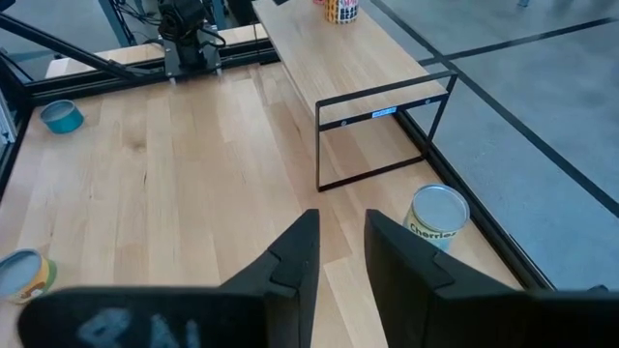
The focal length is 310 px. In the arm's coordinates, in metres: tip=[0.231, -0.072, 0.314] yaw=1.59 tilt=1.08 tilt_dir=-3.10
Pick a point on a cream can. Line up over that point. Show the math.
Cream can: pixel (436, 217)
Spot straight below the gripper: below the image
Offset right in the image ~ 0.137 m
Offset up in the image ~ 0.148 m
Image right, in the arm's axes = (cos(yaw), sin(yaw)) = (cos(1.59), sin(1.59)) = (-0.019, 1.000)
Image up, in the arm's axes = (-sin(yaw), cos(yaw)) = (-1.000, -0.019)
Move = offset right * image right + offset up * image up = 0.137 * (-0.019, 1.000) + 0.148 * (-1.000, -0.019) = (-0.151, 0.134) m
Target = tip + move = (0.231, -0.072) + (-0.151, 0.134) = (0.080, 0.062) m
Distance to move = sqrt((-0.151)**2 + 0.134**2) = 0.202 m
Lined up before the move (within 0.02 m)? 0.202 >= 0.02, so no
